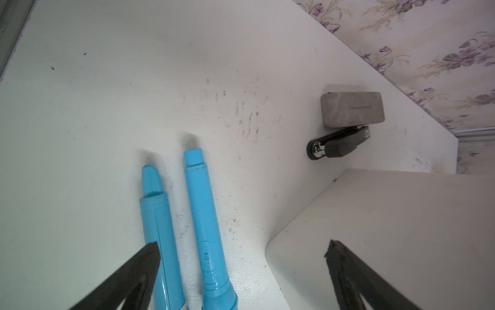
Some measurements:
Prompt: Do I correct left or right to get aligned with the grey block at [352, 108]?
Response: right

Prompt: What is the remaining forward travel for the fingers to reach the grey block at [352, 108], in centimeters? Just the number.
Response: 28.6

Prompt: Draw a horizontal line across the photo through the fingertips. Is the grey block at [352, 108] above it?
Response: yes

